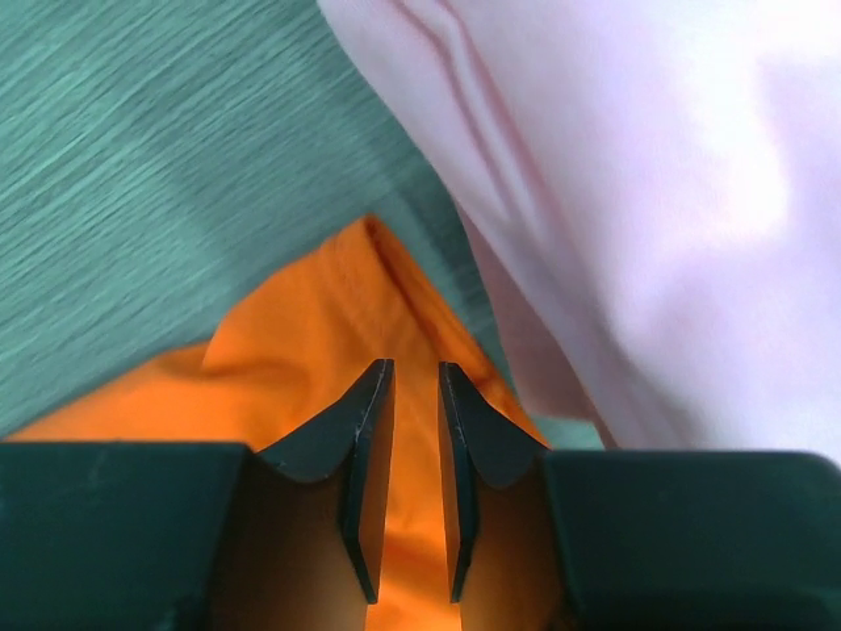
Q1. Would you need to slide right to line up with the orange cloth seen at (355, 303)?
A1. Nope.

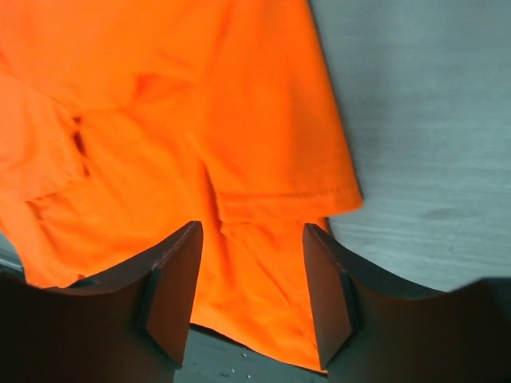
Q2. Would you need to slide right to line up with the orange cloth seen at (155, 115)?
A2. Nope.

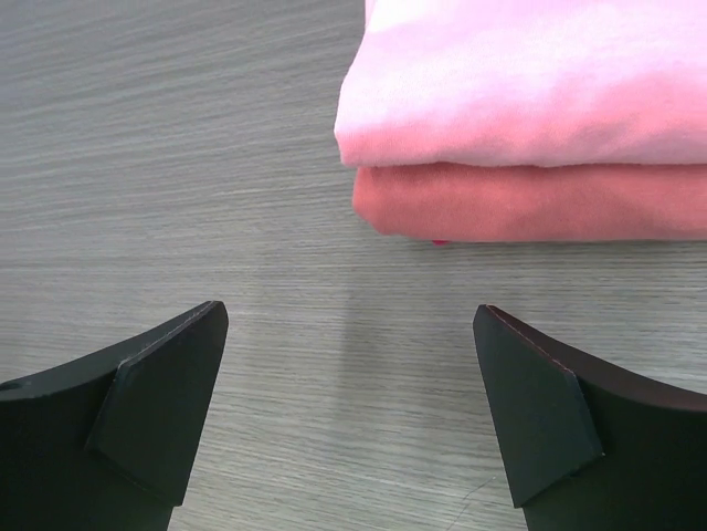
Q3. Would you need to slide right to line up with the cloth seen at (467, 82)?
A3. Yep.

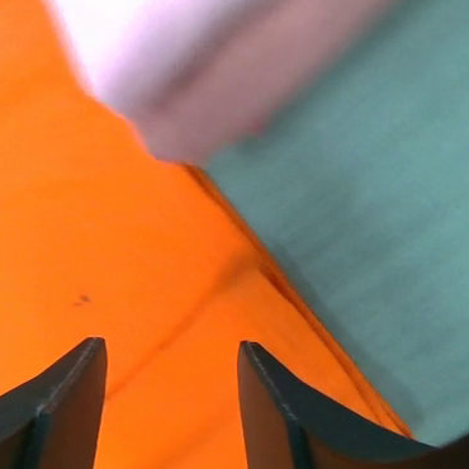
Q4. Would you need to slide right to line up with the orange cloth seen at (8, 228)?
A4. Nope.

